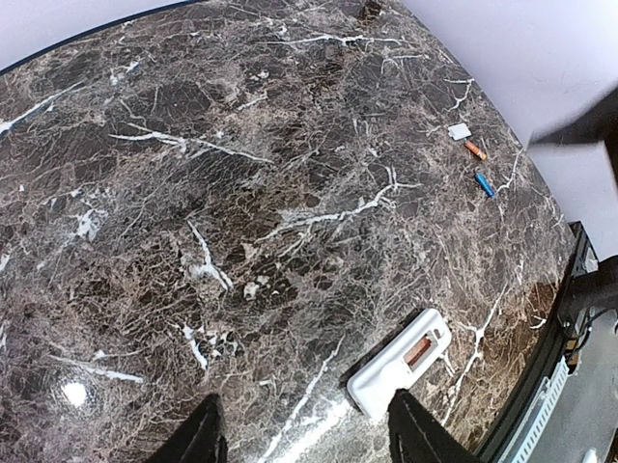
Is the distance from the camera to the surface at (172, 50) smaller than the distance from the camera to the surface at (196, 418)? No
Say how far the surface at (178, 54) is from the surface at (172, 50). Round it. Close to 1 cm.
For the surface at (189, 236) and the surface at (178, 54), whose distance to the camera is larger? The surface at (178, 54), I'd say.
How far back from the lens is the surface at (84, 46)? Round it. About 30 cm.
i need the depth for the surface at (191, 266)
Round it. The depth is 27 cm.
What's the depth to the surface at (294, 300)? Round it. That's 30 cm.
